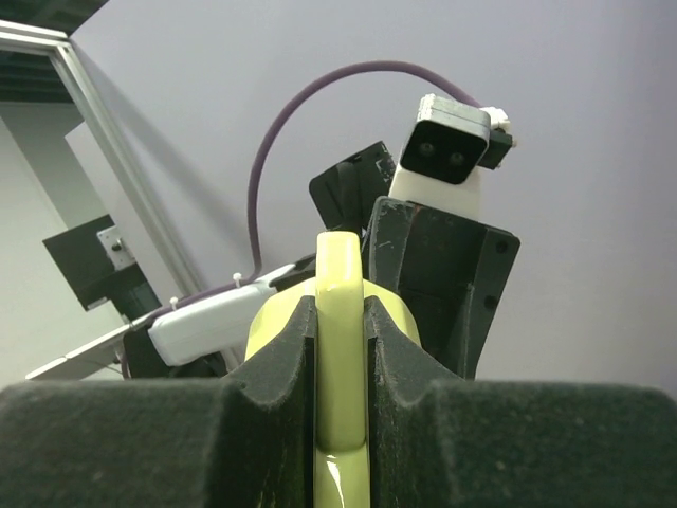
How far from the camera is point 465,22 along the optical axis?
53.5 cm

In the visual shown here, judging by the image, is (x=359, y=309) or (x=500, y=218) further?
(x=500, y=218)

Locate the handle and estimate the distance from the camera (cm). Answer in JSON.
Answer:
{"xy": [340, 338], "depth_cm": 12.5}

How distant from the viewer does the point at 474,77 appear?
55.5 cm

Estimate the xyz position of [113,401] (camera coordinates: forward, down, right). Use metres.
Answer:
(0.034, 0.012, -0.019)

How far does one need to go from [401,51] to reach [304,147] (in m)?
0.200

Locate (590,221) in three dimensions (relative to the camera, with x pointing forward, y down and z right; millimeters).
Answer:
(574, -53, 342)

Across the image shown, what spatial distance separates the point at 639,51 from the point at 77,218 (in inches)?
133.64

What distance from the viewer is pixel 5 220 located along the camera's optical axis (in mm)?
2602

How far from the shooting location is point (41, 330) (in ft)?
8.531

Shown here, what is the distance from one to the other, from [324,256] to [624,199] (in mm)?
569

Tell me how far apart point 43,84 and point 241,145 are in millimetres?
3233

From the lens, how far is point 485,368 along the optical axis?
698mm

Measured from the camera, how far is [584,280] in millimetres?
602

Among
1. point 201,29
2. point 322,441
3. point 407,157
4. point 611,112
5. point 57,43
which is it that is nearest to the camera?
point 322,441

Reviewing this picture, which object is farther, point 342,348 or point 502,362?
point 502,362

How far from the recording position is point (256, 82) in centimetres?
64.2

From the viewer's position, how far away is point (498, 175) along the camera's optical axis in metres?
0.589
